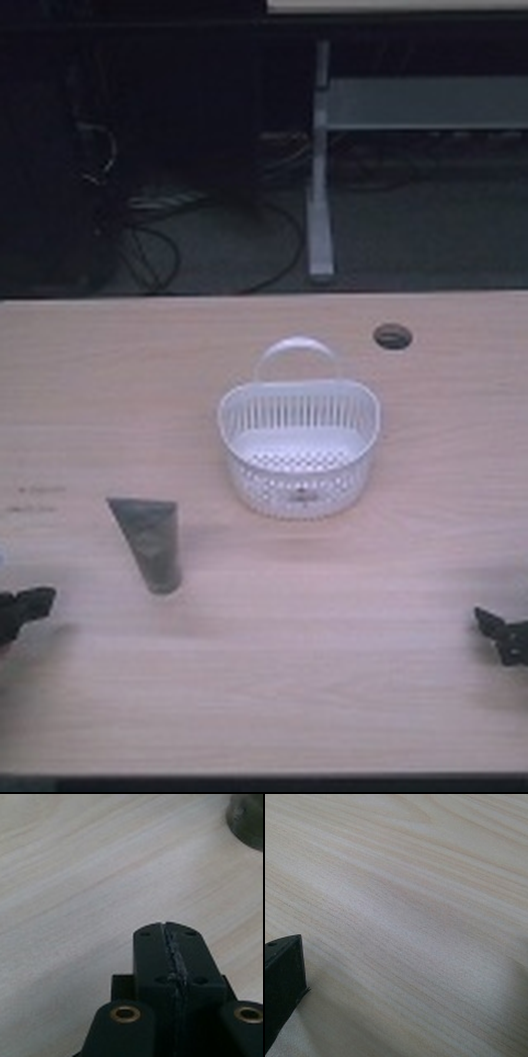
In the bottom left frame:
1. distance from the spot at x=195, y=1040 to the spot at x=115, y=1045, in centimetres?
2.4 centimetres.
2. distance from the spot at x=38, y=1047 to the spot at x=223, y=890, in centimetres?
9.8 centimetres.
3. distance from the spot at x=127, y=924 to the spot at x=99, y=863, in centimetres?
3.1 centimetres.
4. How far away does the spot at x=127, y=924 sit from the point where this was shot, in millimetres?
148 millimetres.
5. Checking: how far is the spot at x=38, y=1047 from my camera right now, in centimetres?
12.4 centimetres.
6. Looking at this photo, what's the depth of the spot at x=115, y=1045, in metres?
0.064 metres.
